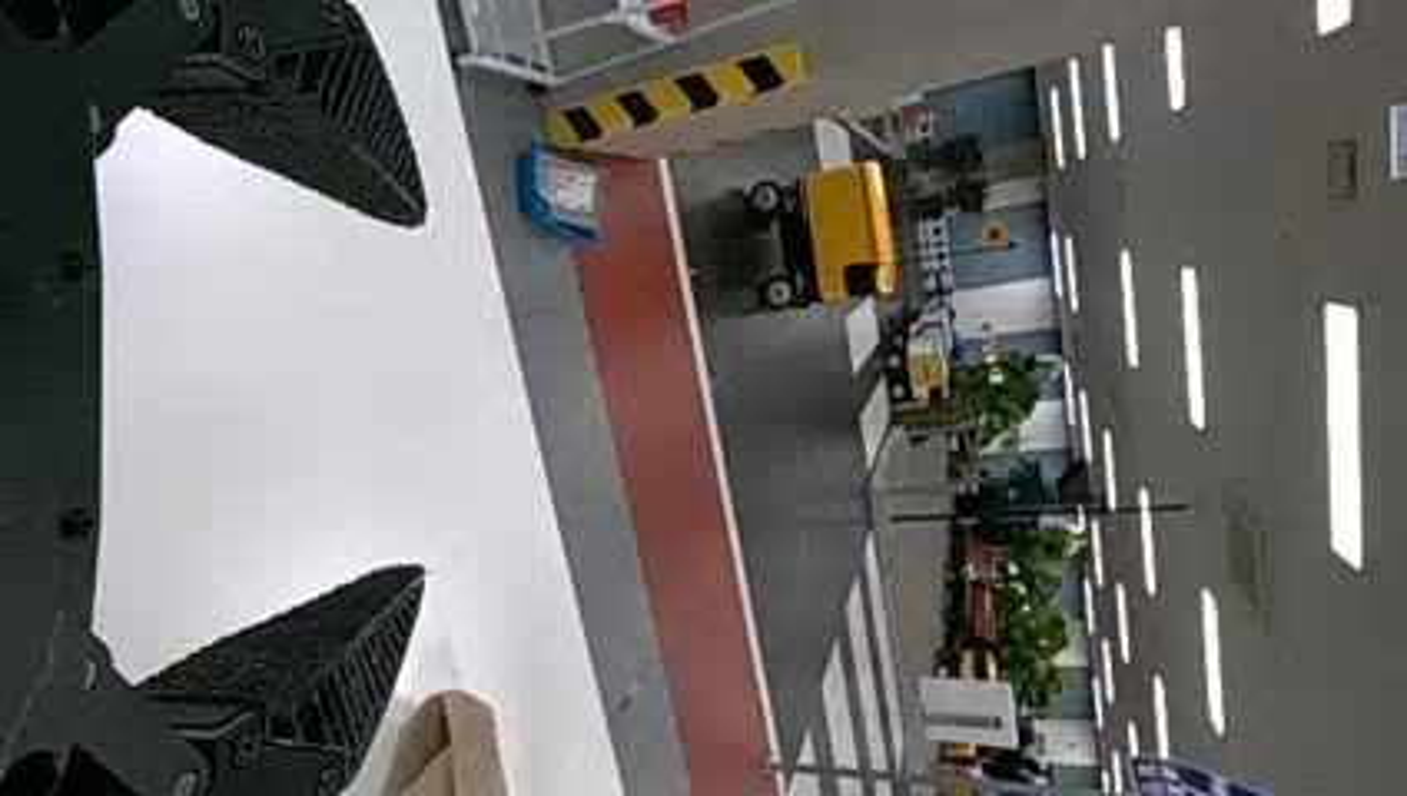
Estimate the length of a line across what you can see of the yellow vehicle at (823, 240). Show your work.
Real size ~ 69.0 cm
Edge pixels: (813, 174), (832, 298)
Size in the image = sqrt((832 - 813)**2 + (298 - 174)**2) = 125 px
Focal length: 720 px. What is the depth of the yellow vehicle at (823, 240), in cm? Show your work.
Distance from the camera = focal length * real size / size in the image = 720 * 69.0 / 125 = 397.4 cm
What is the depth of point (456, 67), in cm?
182.8
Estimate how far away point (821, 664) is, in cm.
446.8
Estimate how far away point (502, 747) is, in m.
0.539
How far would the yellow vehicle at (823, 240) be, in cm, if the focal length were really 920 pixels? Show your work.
Distance from the camera = focal length * real size / size in the image = 920 * 69.0 / 125 = 507.8 cm
